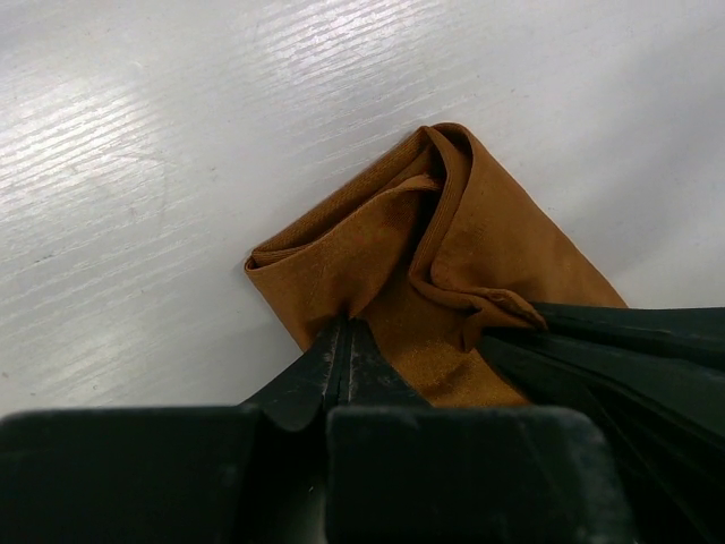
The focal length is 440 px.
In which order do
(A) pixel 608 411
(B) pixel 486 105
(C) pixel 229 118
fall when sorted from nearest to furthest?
(A) pixel 608 411 < (C) pixel 229 118 < (B) pixel 486 105

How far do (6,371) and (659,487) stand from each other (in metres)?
0.173

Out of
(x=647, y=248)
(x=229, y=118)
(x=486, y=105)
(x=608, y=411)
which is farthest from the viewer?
(x=647, y=248)

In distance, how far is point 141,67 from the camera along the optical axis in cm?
11.8

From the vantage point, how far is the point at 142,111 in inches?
4.75

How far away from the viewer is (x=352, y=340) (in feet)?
0.392

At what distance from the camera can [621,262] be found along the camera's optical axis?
191mm

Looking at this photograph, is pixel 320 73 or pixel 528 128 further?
pixel 528 128

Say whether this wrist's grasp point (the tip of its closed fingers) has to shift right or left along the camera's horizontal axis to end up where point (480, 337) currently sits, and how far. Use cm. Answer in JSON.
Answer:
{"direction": "right", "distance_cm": 4.0}

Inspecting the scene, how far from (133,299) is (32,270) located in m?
0.027

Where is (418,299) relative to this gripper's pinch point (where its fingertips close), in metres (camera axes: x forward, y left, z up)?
(0.000, -0.024, 0.009)

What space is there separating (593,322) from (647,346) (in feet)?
0.042

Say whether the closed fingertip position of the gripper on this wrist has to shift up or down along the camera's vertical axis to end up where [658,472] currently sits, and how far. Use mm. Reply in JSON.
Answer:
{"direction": "down", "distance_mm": 24}

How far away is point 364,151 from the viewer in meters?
0.142

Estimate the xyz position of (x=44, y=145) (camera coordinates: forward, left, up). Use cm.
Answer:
(11.6, 8.5, 3.5)

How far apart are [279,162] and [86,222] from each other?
0.057 metres

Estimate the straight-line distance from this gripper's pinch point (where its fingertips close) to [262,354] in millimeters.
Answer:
31

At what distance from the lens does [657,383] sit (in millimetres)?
90

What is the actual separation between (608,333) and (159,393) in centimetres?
13.5

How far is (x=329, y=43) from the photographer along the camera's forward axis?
0.427ft

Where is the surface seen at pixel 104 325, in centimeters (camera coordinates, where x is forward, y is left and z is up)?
(13.4, 7.9, -1.4)

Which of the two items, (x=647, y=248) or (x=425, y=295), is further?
(x=647, y=248)

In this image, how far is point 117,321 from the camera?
135 millimetres

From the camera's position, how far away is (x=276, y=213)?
0.140 meters

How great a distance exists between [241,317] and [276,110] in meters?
0.066

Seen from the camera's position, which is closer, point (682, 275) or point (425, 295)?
point (425, 295)

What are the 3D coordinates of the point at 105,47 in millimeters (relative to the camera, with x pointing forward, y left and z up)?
(114, 68, 60)
